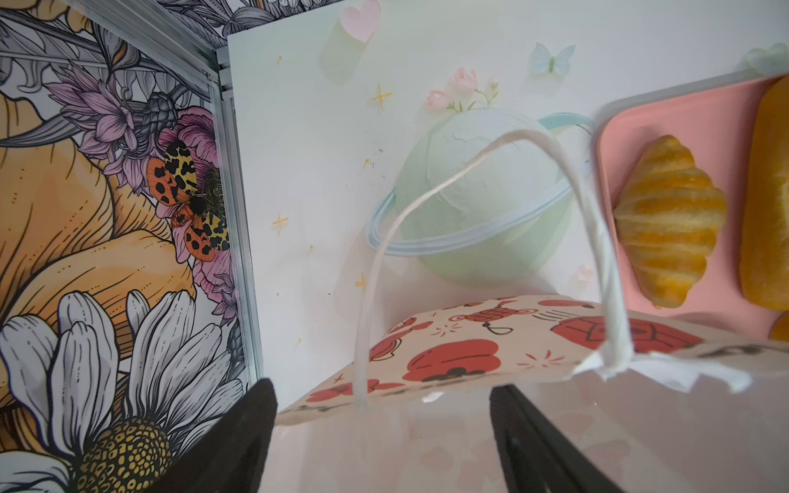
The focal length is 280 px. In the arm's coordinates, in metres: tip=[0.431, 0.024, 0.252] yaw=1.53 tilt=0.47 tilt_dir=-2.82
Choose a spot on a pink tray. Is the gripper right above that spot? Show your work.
Pink tray: at (711, 118)
Going straight down, the gripper lands at: (422, 277)
Gap right in the image ≈ 0.288 m
Gap up in the image ≈ 0.156 m
Image right, in the arm's axes = (cos(yaw), sin(yaw)) = (cos(1.53), sin(1.53)) = (0.041, 0.999)
Image up, in the arm's axes = (-sin(yaw), cos(yaw)) = (-0.999, 0.041)
Move = gap right · image right + gap up · image up = 0.288 · (0.041, 0.999) + 0.156 · (-0.999, 0.041) = (-0.144, 0.294) m
Target = tip + move = (0.431, 0.024) + (-0.144, 0.294) = (0.287, 0.318) m
Length of the move = √((-0.144)² + 0.294²) = 0.327 m
Lined up (within 0.02 m)? 0.327 ≥ 0.02, so no
